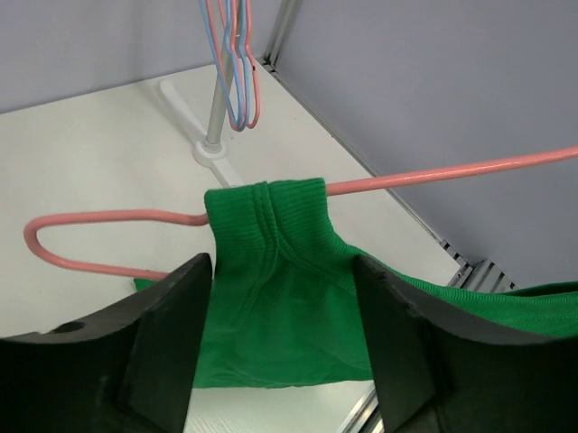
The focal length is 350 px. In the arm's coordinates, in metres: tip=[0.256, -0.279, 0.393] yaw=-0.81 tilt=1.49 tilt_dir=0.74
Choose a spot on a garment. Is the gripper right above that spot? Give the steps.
Garment: at (284, 325)
Going straight down, the gripper lands at: (285, 265)
Gap right in the picture ≈ 0.014 m
Gap up in the picture ≈ -0.010 m
Picture right, in the arm's axes = (cos(yaw), sin(yaw)) = (cos(-0.81), sin(-0.81)) = (0.689, -0.724)
Picture up, in the arm's axes = (-sin(yaw), cos(yaw)) = (0.724, 0.689)
Move = gap right × picture right + gap up × picture up = 0.014 × (0.689, -0.724) + (-0.010) × (0.724, 0.689) = (0.002, -0.017) m
Goal = tip + move = (0.256, -0.279) + (0.002, -0.017) = (0.258, -0.296) m
Length of the move = √(0.002² + (-0.017)²) = 0.017 m
Lined up (within 0.02 m)? 0.017 < 0.02, so yes
